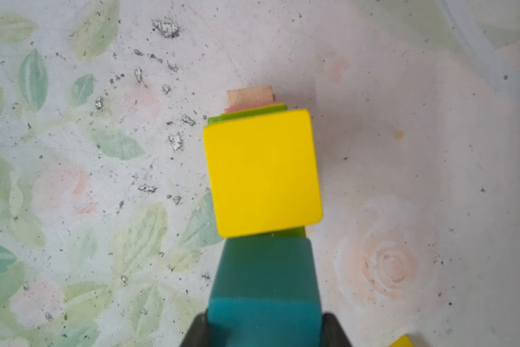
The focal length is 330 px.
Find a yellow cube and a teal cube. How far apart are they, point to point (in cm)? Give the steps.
Yellow cube: pixel (260, 149), depth: about 8.8 cm
Teal cube: pixel (266, 312), depth: about 8.4 cm
Gap across the image: about 3.9 cm
Depth gap = 8.8 - 8.4 = 0.4 cm
Distance = sqrt(gap across the image^2 + depth gap^2) = sqrt(3.9^2 + 0.4^2) = 3.9 cm
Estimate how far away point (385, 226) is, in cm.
22.9
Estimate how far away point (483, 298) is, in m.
0.234
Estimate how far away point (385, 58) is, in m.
0.217
